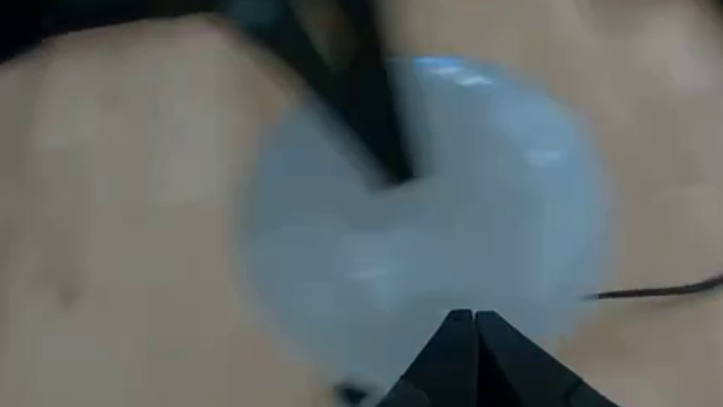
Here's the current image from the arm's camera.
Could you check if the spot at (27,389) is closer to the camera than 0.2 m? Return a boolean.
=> false
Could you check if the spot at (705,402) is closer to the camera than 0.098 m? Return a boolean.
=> false
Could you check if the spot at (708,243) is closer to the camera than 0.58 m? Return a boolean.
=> true
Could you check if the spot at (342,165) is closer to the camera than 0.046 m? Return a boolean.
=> false
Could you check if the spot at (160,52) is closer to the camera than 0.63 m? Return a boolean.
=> true
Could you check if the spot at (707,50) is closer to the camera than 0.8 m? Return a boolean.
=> true
